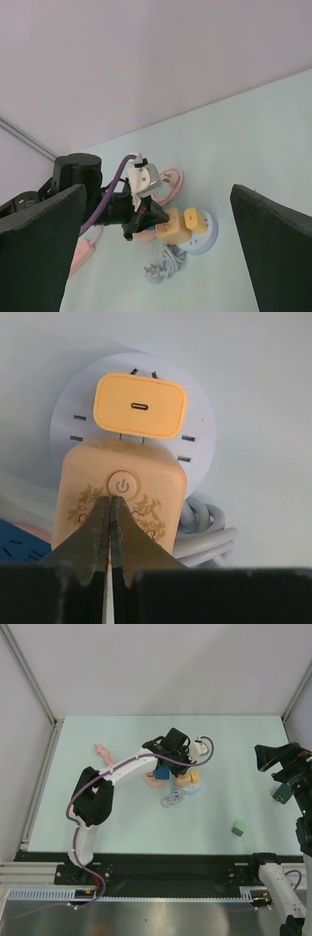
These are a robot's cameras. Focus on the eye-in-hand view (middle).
Query: What's the camera-distance offset of the round socket hub at pixel [199, 401] beyond the small orange charger at pixel [141, 404]? Reply in plain English.
Result: The round socket hub at pixel [199, 401] sits deeper in the scene than the small orange charger at pixel [141, 404], by 0.049 m.
Query: distance from the round socket hub at pixel [199, 401] to the blue block at pixel [1, 548]? Reply in plain English.
Result: From the round socket hub at pixel [199, 401] to the blue block at pixel [1, 548] it is 0.141 m.
Query: Which one is less deep in the scene, the blue block at pixel [1, 548] or the large orange plug at pixel [121, 482]? Reply in plain English.
Result: Out of the blue block at pixel [1, 548] and the large orange plug at pixel [121, 482], closest to the camera is the large orange plug.
Query: Could you figure out which of the surface at [216, 443] and the surface at [31, 551] is farther away? Reply in plain English.
Result: From the camera's viewpoint, the farther of the surface at [216, 443] and the surface at [31, 551] is the surface at [216, 443].
